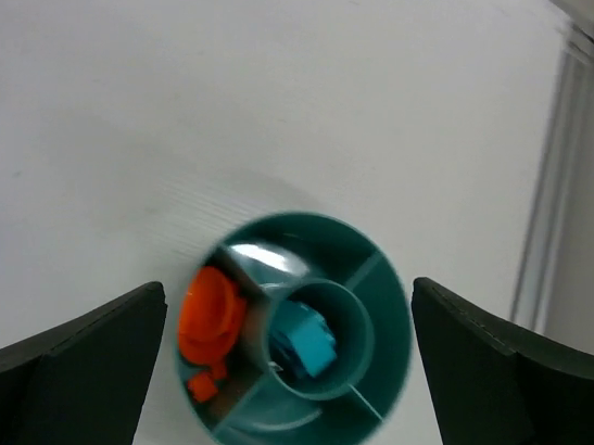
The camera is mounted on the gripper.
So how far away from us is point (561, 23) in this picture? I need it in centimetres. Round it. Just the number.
52
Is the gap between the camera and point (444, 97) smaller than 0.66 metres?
yes
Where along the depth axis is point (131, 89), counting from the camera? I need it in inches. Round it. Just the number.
13
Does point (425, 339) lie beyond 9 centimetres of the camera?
yes
